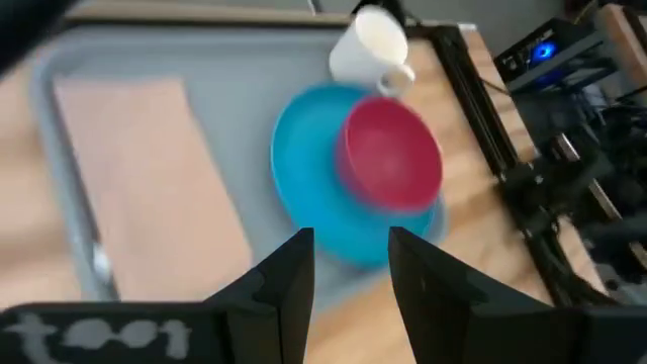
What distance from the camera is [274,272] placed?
7.2cm

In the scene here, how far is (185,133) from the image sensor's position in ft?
1.207

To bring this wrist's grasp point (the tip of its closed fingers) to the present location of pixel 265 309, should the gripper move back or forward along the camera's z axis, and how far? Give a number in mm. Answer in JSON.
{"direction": "back", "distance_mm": 55}

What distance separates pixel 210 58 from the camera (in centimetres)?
41.4

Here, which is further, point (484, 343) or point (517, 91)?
point (517, 91)

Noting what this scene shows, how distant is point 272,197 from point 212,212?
7.2 cm

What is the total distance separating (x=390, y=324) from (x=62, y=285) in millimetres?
353

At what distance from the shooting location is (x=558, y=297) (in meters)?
0.595

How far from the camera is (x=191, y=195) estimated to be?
352mm

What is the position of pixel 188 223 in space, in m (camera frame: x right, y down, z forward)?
(-0.144, 0.040, 0.342)

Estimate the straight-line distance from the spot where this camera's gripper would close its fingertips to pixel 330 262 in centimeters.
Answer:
30.5

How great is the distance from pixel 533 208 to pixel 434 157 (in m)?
0.299

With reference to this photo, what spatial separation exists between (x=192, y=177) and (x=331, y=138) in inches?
7.50

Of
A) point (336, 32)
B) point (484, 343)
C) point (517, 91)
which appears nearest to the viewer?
point (484, 343)

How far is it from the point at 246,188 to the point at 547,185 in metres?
0.518

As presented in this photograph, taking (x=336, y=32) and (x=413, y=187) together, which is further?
(x=336, y=32)

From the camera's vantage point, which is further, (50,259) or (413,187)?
(413,187)

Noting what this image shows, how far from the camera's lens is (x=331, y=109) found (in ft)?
1.518

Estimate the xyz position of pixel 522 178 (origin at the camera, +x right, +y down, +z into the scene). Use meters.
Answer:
(0.362, -0.013, 0.601)

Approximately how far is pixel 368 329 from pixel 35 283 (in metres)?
0.338

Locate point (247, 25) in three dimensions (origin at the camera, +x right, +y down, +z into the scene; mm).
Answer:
(-106, -214, 435)

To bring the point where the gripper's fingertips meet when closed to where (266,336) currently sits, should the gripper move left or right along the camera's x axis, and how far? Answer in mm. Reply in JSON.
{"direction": "left", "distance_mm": 19}

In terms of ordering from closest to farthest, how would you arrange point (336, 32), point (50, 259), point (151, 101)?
point (50, 259), point (151, 101), point (336, 32)

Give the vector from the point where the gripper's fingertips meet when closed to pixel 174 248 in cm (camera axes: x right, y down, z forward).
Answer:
(-16.3, 4.4, 21.9)

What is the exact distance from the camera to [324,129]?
0.454 m

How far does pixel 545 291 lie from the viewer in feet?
1.964

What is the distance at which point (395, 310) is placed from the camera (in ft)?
1.409
